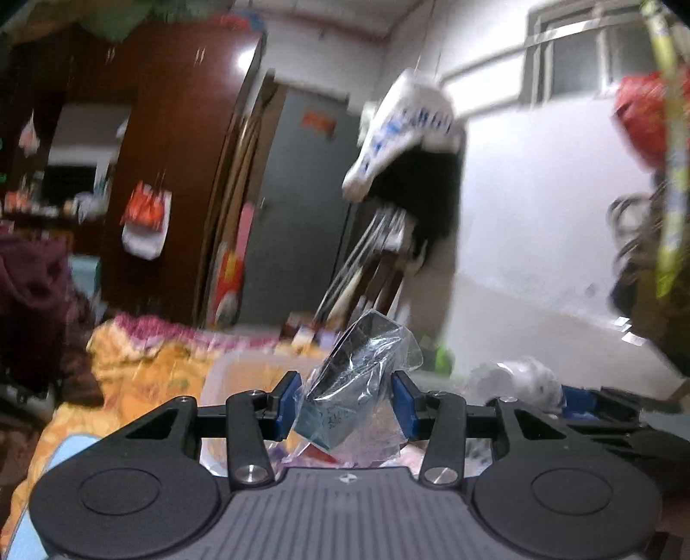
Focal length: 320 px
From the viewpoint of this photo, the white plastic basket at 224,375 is 0.3 m away.
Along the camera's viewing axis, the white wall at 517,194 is 0.9 m out.
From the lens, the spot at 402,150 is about 1.0 m away.
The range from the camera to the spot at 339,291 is 1.9 m.
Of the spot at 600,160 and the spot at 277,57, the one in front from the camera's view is the spot at 600,160.
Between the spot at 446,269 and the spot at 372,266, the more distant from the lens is the spot at 372,266.
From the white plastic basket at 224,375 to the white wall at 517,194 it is 1.0 m.
